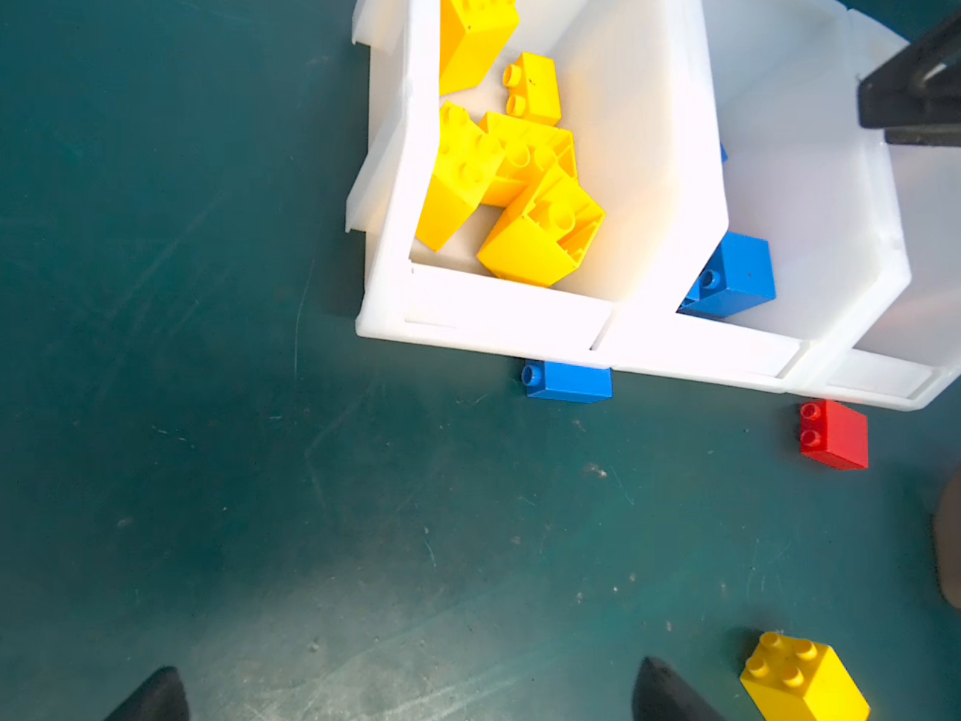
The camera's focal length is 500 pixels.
How far is it from the fingertips to the blue brick seen at (552, 380)?
=> 15.6cm
In a straight line, how far is the yellow brick seen at (796, 678) from the fingertips?
=> 24.2cm
